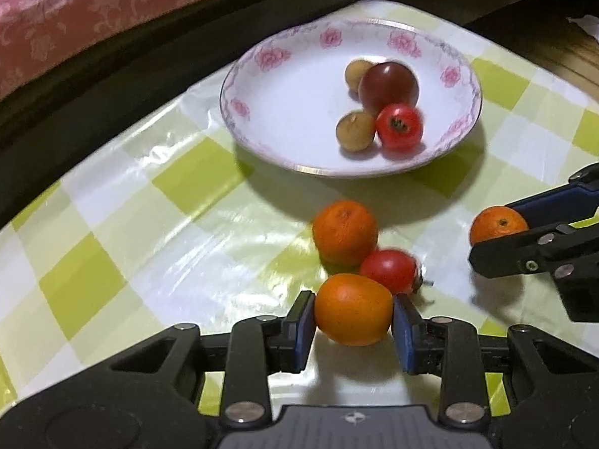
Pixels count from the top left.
How wide is the dark red tomato at (400, 124) from the gripper's point of view?
A. 0.008 metres B. 0.015 metres C. 0.029 metres D. 0.054 metres
C
Compute the norm of the vector from the orange at (352, 305) to the flowered plate at (285, 97).
A. 0.122 metres B. 0.304 metres C. 0.192 metres
C
Ignore everything else; how wide is the small tan round fruit at (355, 131)?
A. 0.054 metres B. 0.118 metres C. 0.025 metres D. 0.011 metres
C
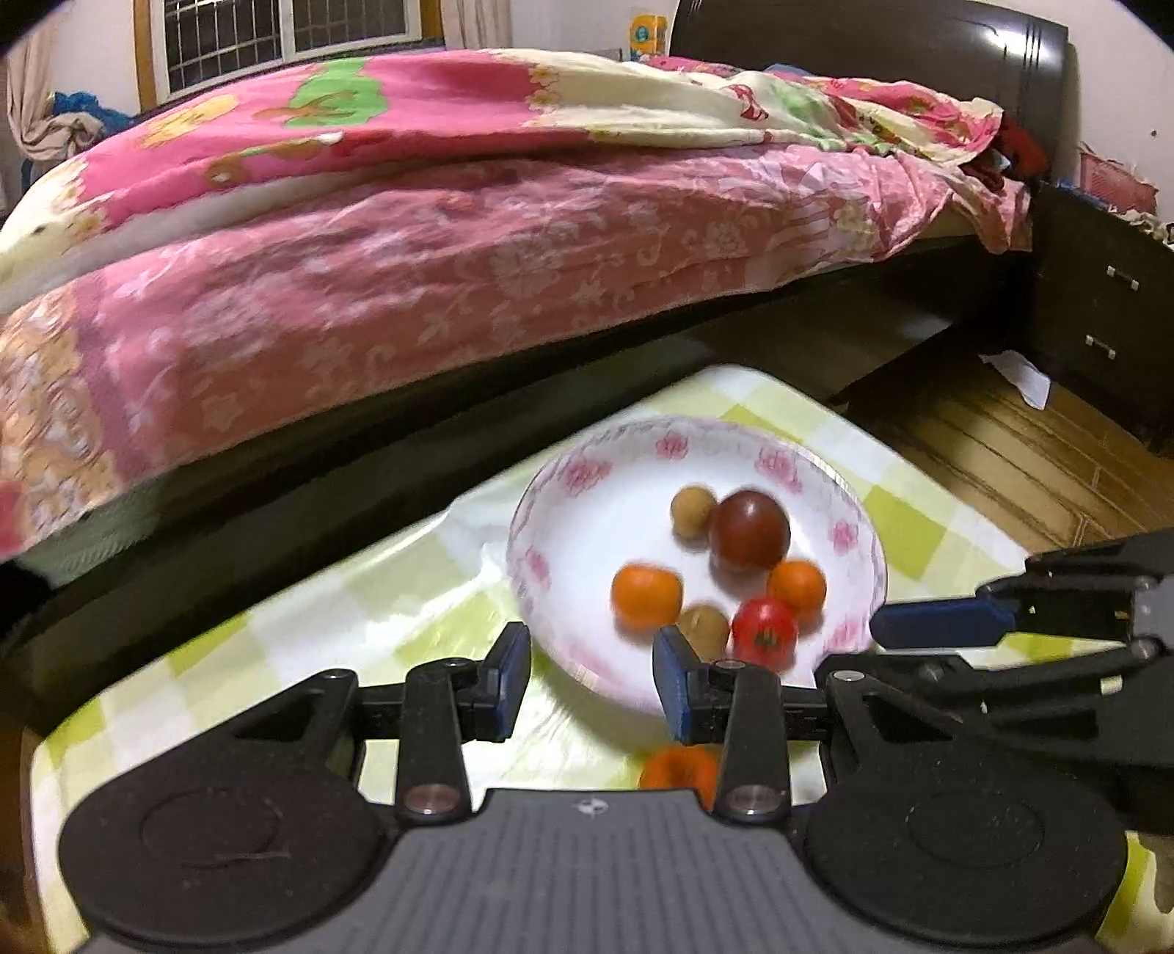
How wide is the orange at (646, 594) from the gripper's point of view?
A. 0.009 metres B. 0.031 metres C. 0.014 metres D. 0.021 metres
B
Compute the norm of the vector from the small tan round fruit at (690, 511) to the dark red tomato at (764, 627).
A. 0.054 metres B. 0.118 metres C. 0.174 metres D. 0.080 metres
D
